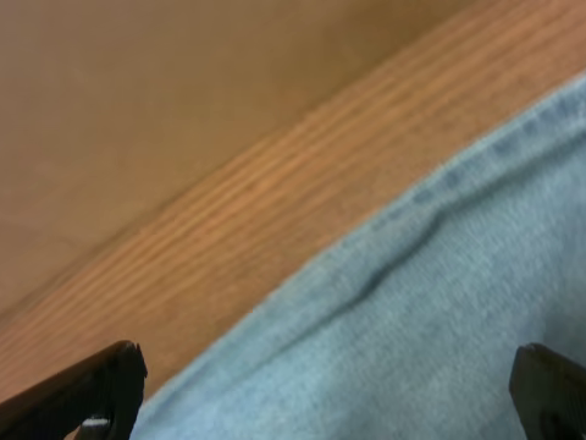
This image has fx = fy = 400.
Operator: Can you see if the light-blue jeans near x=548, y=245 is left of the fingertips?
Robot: No
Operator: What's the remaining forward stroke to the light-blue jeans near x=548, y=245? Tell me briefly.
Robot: 7.2 cm ahead.
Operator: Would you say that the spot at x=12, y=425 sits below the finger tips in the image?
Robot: Yes.
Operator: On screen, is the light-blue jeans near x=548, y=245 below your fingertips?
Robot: No.
